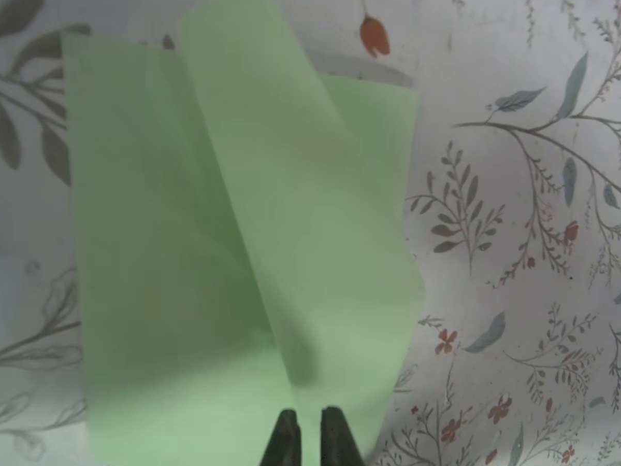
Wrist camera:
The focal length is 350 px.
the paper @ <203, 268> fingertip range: 5.1 cm.
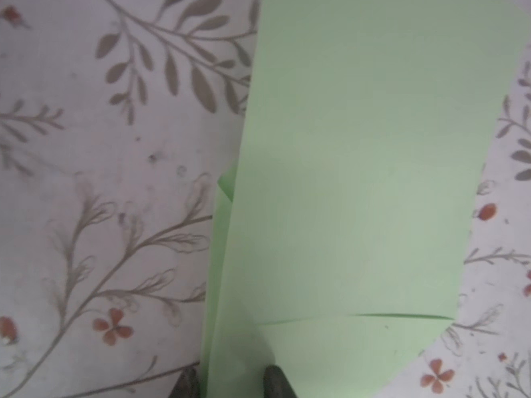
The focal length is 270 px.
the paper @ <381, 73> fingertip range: 11.2 cm.
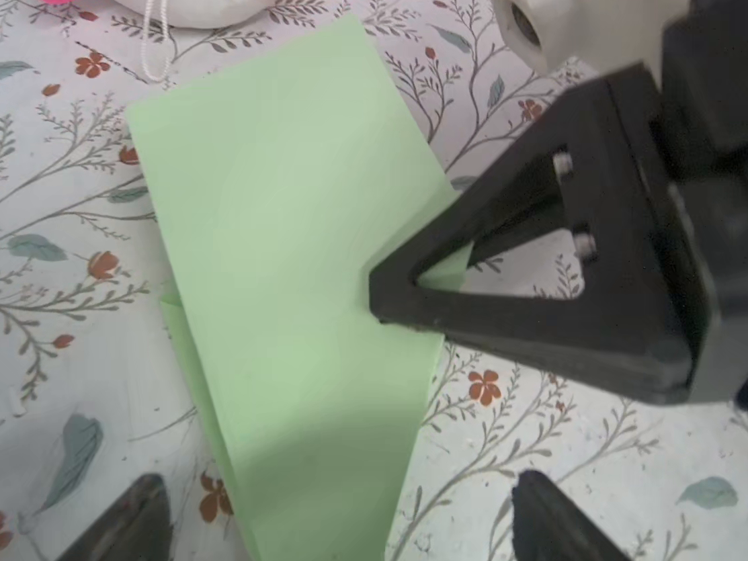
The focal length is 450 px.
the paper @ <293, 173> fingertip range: 10.3 cm.
